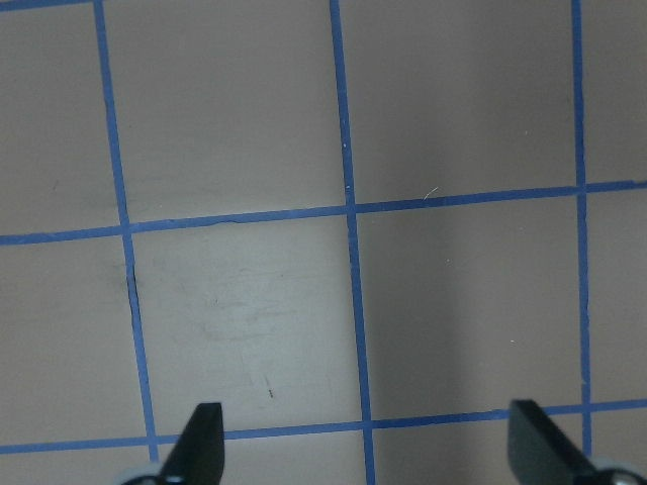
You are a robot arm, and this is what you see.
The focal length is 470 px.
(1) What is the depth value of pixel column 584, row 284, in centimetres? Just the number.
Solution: 49.8
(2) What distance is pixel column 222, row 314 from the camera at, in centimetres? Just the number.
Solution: 50.8
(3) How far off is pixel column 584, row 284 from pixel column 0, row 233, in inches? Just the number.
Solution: 24.8
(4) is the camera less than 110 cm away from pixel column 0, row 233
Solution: yes
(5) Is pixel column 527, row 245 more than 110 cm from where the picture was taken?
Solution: no
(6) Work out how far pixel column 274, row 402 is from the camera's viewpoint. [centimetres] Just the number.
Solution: 51.6
